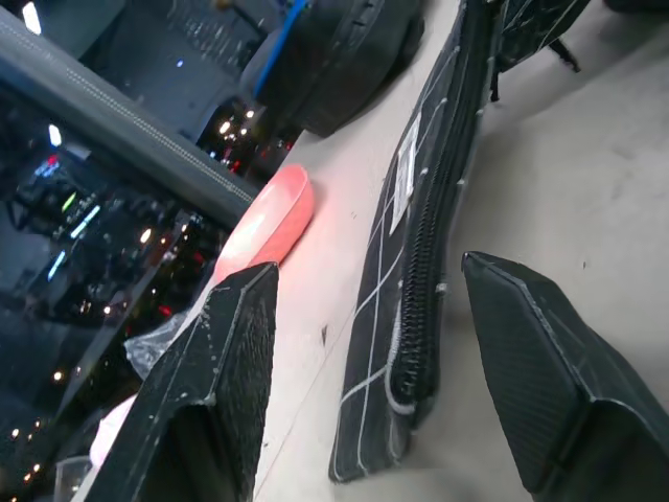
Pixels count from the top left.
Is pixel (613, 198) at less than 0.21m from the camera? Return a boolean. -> true
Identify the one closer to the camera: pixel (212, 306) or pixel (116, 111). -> pixel (212, 306)
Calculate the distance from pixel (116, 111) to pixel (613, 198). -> 0.701m
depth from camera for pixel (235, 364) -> 0.064m
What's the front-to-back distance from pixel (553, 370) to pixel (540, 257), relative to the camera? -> 0.088m
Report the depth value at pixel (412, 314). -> 0.085m
